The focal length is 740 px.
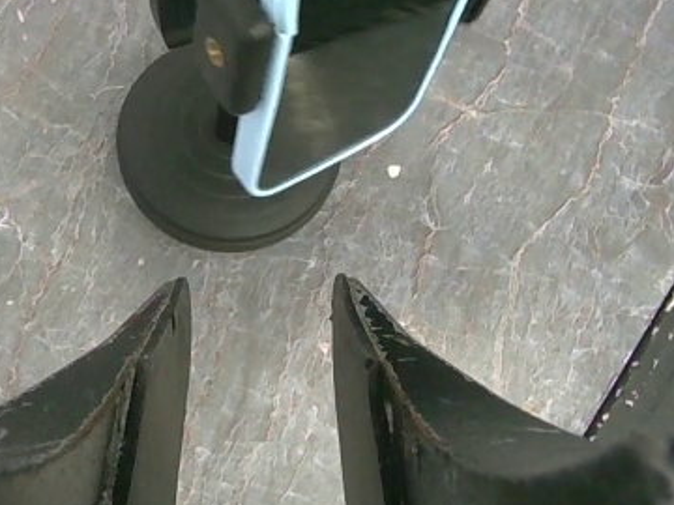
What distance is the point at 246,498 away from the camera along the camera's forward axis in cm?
33.2

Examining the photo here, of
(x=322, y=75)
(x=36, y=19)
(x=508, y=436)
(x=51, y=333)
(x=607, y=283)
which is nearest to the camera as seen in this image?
(x=508, y=436)

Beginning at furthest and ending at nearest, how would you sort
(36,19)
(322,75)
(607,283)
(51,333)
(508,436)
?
(607,283) → (36,19) → (51,333) → (322,75) → (508,436)

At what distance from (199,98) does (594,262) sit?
0.218 metres

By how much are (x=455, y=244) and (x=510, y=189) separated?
0.143ft

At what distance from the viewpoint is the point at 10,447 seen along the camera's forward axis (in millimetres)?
68

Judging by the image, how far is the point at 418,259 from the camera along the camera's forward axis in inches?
14.71

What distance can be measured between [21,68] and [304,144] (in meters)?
0.211

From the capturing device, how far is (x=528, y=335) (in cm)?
37.6

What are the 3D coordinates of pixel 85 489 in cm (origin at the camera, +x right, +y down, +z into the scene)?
(-2.1, 2.0, 6.2)

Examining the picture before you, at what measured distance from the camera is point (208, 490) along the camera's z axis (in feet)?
1.082

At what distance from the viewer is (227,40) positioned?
0.175 metres

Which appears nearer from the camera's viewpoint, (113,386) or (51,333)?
(113,386)

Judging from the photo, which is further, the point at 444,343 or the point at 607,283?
the point at 607,283

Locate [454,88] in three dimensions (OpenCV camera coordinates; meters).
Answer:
(0.063, -0.089, 0.399)

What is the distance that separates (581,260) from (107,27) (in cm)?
27.5

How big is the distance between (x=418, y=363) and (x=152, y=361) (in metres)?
0.036

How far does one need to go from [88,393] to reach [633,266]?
0.359 meters

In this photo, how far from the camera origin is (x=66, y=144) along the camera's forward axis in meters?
0.352

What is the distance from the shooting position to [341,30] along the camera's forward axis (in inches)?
7.29

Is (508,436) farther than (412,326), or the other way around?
(412,326)

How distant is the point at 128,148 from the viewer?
342 mm

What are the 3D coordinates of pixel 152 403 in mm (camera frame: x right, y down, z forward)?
(-24, 19, 94)
